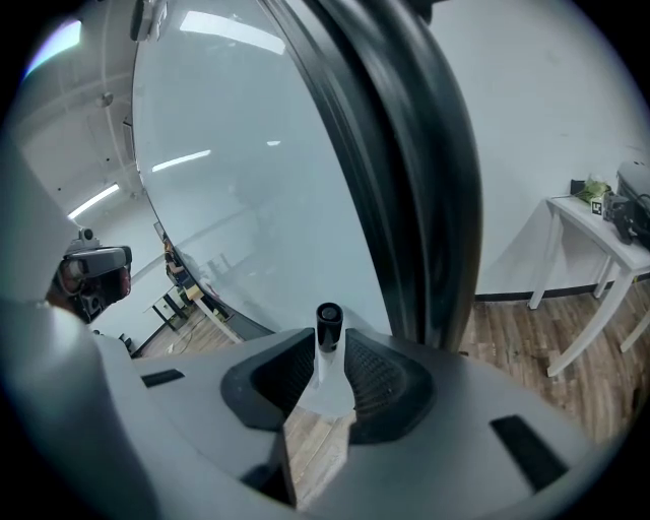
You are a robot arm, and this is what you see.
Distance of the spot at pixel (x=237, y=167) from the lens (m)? Roughly 0.08 meters.
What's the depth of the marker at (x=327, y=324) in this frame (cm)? Its depth is about 10 centimeters.
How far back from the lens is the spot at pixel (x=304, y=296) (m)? The depth is 0.12 meters.
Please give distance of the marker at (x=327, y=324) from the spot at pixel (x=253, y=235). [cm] The distance is about 9 centimeters.
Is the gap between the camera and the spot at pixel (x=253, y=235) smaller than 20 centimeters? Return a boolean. True
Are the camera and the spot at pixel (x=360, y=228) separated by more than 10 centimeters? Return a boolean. False
